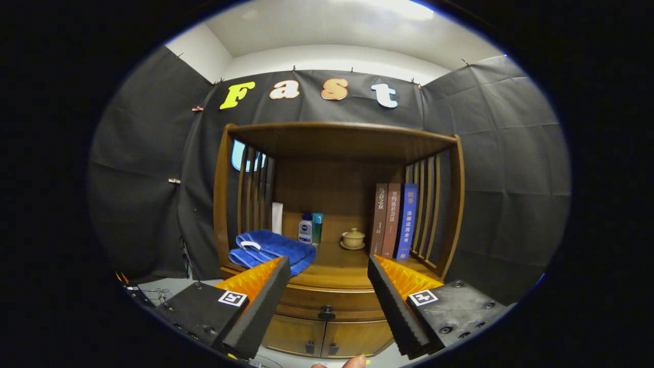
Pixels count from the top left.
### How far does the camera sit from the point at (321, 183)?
65.3 cm

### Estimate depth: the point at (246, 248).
36.0 cm

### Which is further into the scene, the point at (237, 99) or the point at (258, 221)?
the point at (237, 99)

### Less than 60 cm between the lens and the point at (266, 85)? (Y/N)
N

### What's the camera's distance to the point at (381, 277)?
9.9 cm

